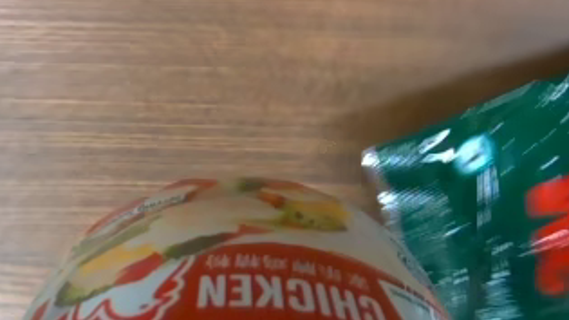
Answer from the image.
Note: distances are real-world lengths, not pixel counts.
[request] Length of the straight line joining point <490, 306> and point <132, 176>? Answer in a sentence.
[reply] That's roughly 17.3 cm.
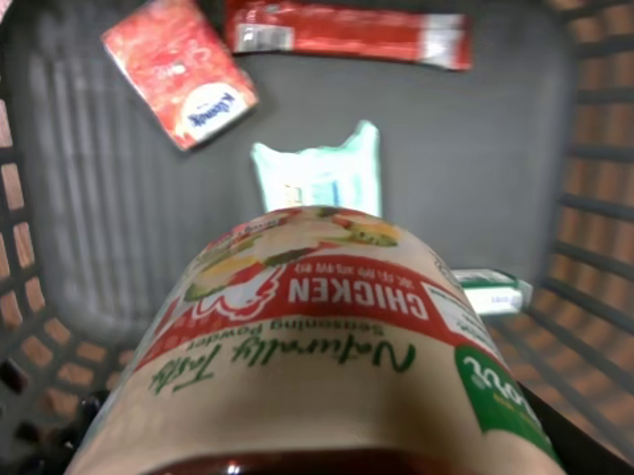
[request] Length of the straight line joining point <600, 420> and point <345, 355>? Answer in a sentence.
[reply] That's roughly 23.8 cm.
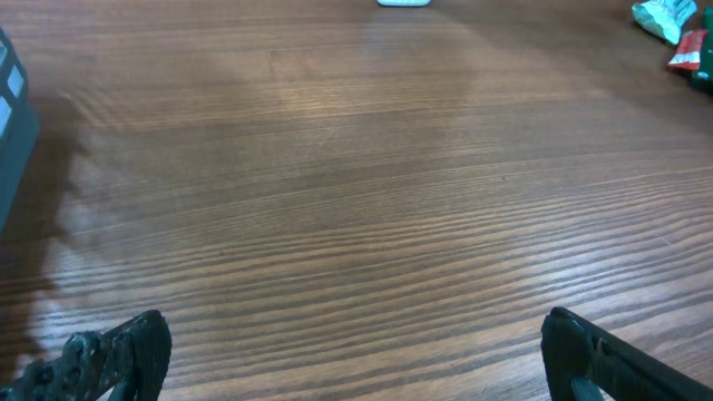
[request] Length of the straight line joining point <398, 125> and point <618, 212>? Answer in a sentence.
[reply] That's roughly 22.9 cm.
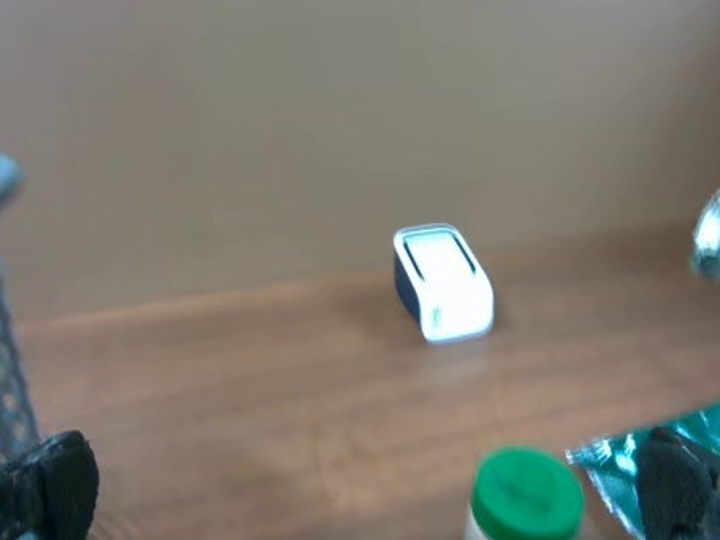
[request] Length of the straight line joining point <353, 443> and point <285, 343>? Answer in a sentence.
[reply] That's roughly 17.1 cm.
